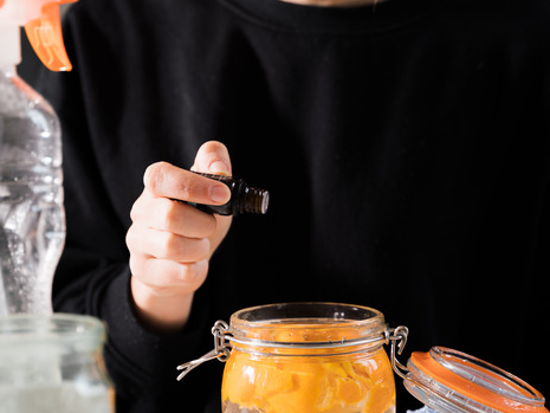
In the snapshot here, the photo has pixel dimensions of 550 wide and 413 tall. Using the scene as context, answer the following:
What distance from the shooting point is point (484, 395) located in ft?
1.72

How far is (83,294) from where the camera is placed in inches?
33.8

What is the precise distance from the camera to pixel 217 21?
3.07ft

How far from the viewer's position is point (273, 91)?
0.92 metres

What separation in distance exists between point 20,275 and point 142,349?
168mm

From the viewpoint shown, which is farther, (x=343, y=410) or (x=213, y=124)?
(x=213, y=124)

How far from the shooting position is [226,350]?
1.88 feet

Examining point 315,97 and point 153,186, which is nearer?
point 153,186

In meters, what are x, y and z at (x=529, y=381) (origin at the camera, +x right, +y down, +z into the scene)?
(0.28, 0.19, 0.96)

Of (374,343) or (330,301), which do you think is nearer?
(374,343)

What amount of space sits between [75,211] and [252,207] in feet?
1.37

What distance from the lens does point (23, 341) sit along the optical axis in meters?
0.37

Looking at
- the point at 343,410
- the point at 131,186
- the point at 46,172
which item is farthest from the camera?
the point at 131,186

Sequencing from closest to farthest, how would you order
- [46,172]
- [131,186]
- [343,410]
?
1. [343,410]
2. [46,172]
3. [131,186]

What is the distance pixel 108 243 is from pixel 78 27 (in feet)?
0.77

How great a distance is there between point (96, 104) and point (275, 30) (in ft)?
0.67

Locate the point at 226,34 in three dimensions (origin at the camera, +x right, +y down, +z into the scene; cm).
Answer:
(-5, -18, 93)

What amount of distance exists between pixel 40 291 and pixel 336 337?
25cm

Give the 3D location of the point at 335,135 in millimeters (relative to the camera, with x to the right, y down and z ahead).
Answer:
(62, -74, 911)

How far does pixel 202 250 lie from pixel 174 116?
35cm

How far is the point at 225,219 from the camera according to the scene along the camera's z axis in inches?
27.5

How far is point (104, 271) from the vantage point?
85 centimetres

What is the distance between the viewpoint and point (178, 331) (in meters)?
0.78
